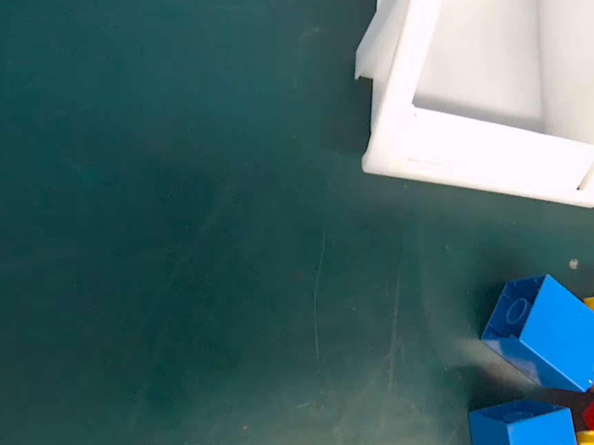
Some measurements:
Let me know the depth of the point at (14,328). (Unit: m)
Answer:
That's 0.186 m.
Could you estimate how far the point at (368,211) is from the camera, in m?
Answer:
Looks like 0.210 m.
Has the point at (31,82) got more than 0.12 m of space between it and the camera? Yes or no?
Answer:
Yes
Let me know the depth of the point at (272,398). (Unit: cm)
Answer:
The depth is 19.3 cm.
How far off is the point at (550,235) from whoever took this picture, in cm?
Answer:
Maybe 22.2 cm.
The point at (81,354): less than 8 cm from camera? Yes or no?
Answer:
No
